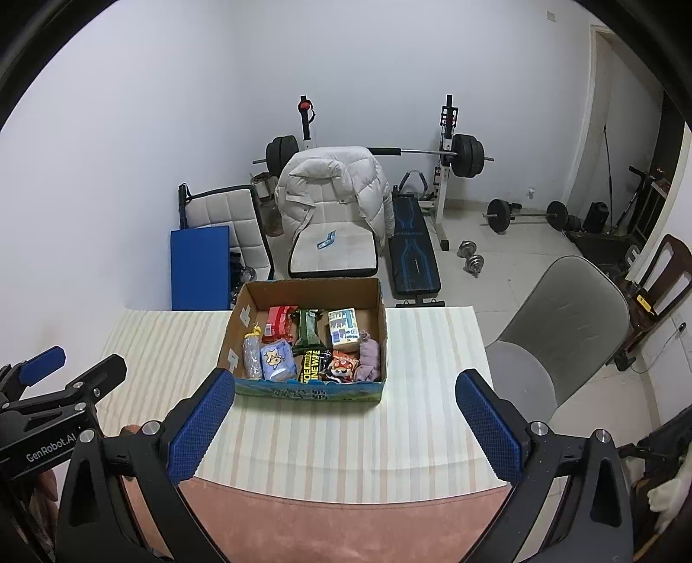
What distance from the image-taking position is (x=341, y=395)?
1.452 feet

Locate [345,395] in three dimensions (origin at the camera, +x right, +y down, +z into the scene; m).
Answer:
(0.001, 0.176, 0.441)

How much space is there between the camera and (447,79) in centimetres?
125.3

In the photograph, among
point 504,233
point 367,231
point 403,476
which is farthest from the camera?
point 504,233

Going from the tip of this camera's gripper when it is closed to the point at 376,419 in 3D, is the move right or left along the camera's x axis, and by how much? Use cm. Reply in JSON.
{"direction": "right", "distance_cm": 5.6}

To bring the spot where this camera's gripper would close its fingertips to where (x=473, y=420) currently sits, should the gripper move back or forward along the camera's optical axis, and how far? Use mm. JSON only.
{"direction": "back", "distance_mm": 43}

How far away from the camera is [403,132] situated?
5.192 ft

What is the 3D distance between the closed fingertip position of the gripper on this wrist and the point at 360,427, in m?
0.378

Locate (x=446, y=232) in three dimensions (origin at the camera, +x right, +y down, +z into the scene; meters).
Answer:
(0.738, -0.440, 1.812)

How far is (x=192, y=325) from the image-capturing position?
2.055ft

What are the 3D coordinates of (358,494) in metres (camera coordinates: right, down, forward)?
(0.023, 0.341, 0.360)

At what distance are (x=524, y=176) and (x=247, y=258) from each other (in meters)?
2.173

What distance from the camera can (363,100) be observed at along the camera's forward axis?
1.427m

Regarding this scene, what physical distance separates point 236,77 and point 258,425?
6.094 feet

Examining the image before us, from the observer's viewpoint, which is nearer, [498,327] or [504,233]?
[498,327]

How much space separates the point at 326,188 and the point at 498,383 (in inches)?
42.71

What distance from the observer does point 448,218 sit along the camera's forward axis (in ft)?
6.315

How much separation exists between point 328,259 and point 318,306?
0.572 meters

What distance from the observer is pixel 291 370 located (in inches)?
19.10

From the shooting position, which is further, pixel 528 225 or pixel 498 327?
pixel 528 225

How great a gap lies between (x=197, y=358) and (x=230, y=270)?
22.83 inches

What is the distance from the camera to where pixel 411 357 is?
530 millimetres

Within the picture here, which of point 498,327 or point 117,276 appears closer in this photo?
point 117,276

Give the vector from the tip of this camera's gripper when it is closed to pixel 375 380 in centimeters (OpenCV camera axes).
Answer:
(5.4, 11.9, 33.1)

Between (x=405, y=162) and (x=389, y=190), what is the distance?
0.694 m

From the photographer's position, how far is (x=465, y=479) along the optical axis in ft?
1.155

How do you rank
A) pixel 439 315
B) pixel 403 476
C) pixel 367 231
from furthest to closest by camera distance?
pixel 367 231, pixel 439 315, pixel 403 476
